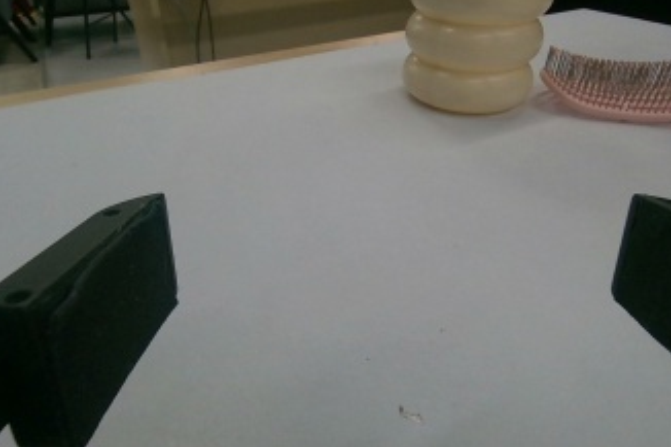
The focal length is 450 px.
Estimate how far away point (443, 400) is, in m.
0.146
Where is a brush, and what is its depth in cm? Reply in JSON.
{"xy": [630, 83], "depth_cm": 34.5}
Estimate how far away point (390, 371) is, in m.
0.155
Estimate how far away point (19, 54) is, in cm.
288.7
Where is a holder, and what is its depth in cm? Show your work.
Pixel: (480, 38)
Endpoints: (406, 29), (541, 41)
Size in the image = sqrt((541 - 406)^2 + (41 - 29)^2) = 136 px
Physical size: about 9.8 cm
Distance from the camera = focal length * physical size / size in the image = 450 * 9.8 / 136 = 32.4 cm
